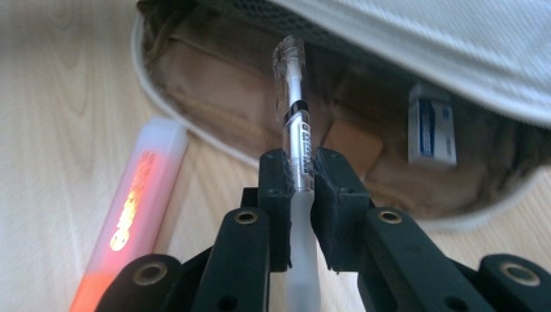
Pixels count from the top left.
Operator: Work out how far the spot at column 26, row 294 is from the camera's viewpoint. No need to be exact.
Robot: I'd estimate 13 centimeters.
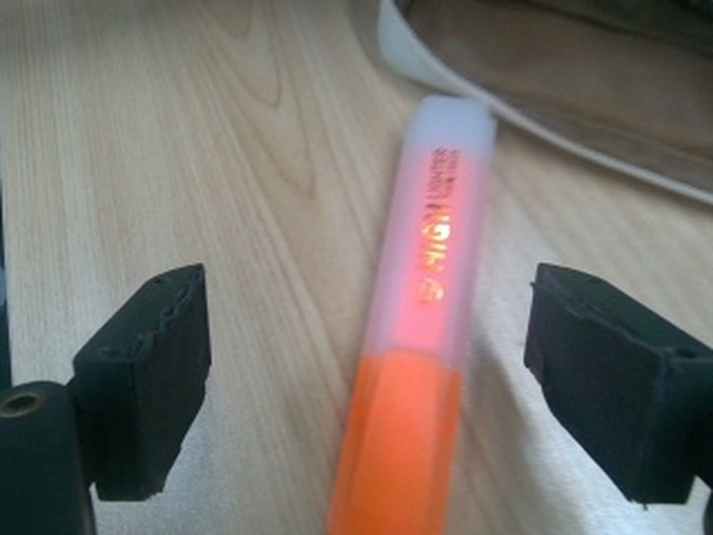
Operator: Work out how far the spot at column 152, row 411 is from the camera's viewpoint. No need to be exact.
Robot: I'd estimate 7 centimeters.
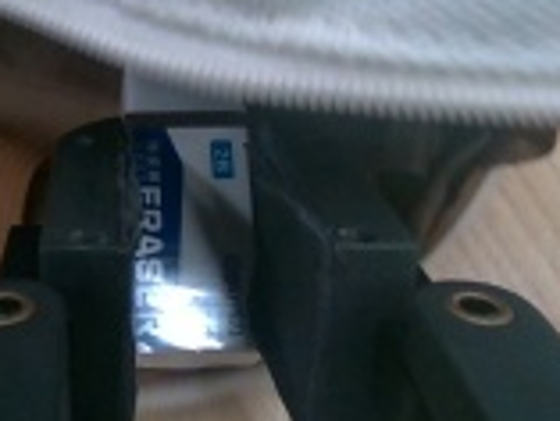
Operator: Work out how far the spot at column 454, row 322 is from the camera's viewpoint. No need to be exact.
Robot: I'd estimate 7 centimeters.
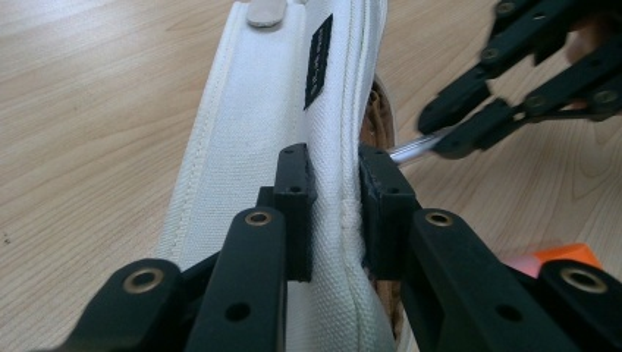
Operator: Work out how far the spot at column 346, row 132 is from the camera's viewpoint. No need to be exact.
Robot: I'd estimate 11 centimeters.
